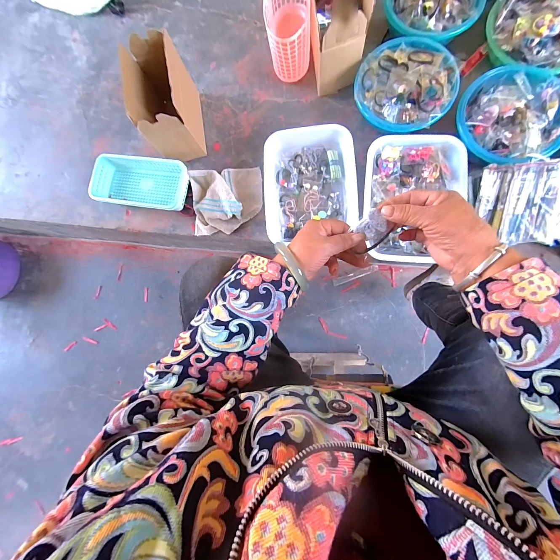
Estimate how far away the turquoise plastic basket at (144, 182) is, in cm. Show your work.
Opposite edges: (90, 176), (188, 187)
Actual size: about 26.7 cm
Size in pixels = sqrt((188 - 90)^2 + (187 - 176)^2) = 99 px
Focal length: about 260 px
Distance = focal length * actual size / size in pixels = 260 * 26.7 / 99 = 70.1 cm
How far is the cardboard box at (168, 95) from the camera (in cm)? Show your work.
Opposite edges: (150, 29), (183, 161)
Actual size: about 34.0 cm
Size in pixels = sqrt((183 - 150)^2 + (161 - 29)^2) = 136 px
Distance = focal length * actual size / size in pixels = 260 * 34.0 / 136 = 65.0 cm
